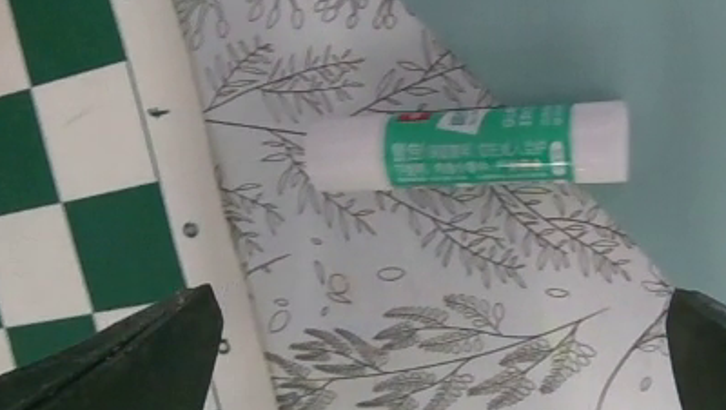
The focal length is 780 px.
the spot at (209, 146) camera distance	238 mm
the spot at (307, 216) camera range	231 mm
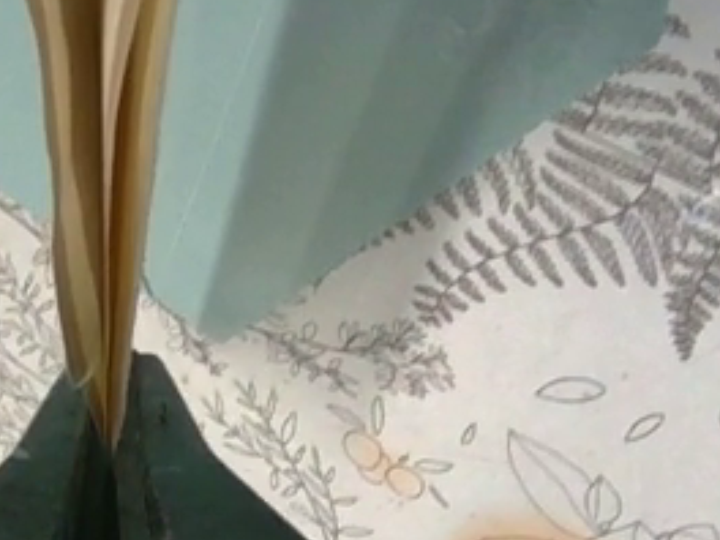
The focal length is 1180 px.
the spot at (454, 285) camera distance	222 mm
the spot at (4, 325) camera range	285 mm
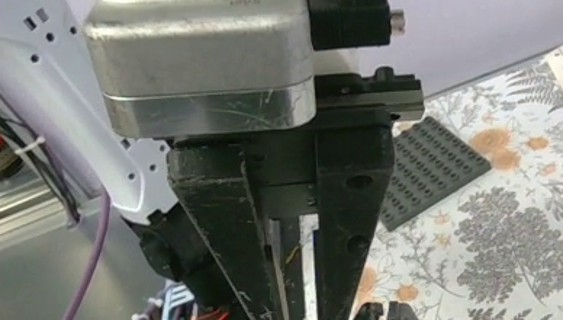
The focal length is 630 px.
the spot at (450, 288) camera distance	536 mm
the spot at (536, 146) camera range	630 mm
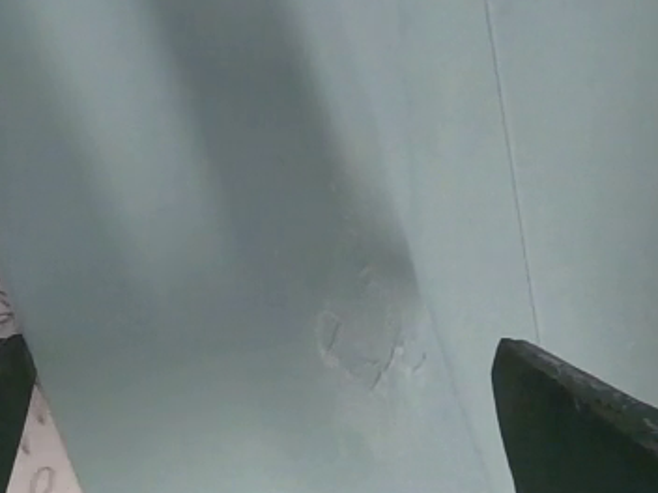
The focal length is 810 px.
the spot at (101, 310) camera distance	153 mm
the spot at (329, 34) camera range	160 mm
